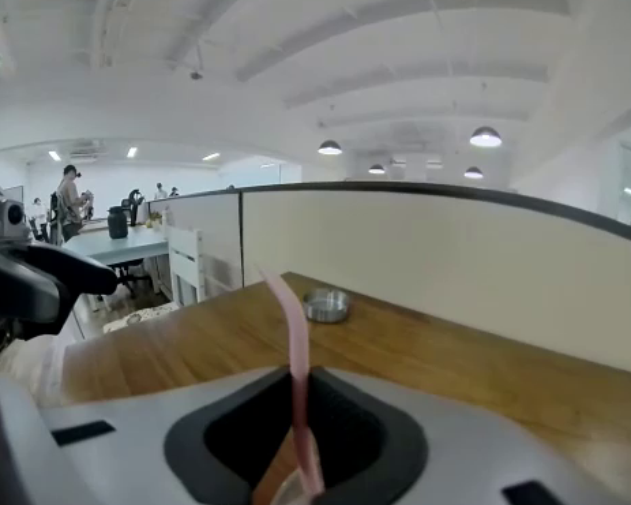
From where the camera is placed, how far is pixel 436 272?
408 millimetres

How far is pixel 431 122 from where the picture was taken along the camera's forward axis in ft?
13.455

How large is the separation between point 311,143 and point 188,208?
4692 mm

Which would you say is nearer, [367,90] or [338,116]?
[367,90]

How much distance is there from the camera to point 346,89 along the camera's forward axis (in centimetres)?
358.8

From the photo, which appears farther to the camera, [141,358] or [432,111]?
[432,111]

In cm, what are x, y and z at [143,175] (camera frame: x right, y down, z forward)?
(-388.7, -182.5, 370.0)

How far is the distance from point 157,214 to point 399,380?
6.676ft

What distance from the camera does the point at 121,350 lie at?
232mm

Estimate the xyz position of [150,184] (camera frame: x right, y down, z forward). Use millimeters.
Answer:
(-3791, -1623, 3857)

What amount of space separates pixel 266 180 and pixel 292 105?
1995 millimetres

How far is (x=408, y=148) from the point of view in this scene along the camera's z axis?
5.204 meters

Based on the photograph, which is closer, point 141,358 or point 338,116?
point 141,358

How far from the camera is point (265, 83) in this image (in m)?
3.529

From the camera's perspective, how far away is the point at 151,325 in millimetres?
311

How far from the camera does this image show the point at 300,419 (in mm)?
85

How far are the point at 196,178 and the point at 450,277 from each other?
5.584 m

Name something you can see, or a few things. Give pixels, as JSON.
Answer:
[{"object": "pink straw", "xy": [293, 366]}]
